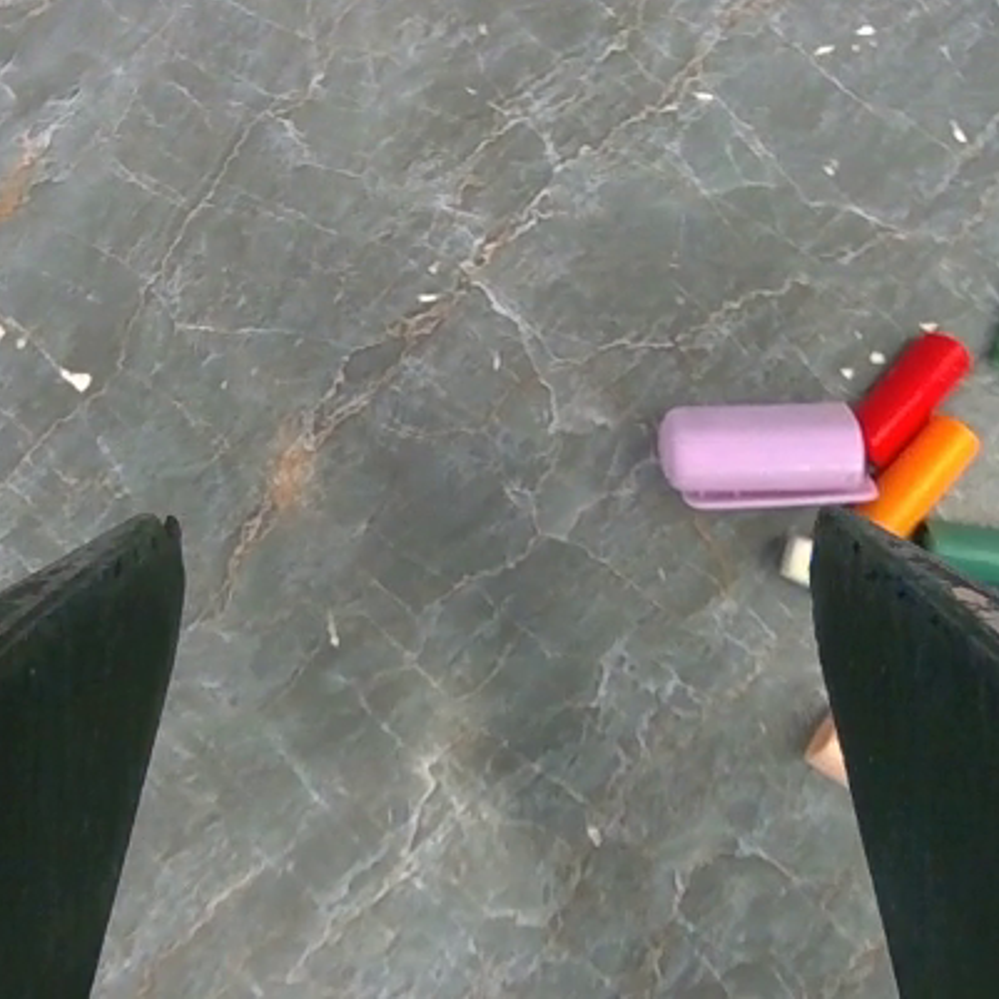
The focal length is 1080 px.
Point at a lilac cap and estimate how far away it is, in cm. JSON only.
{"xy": [751, 457], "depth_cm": 22.0}
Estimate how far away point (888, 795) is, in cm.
12.0
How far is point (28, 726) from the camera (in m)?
0.101
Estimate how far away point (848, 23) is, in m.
0.251
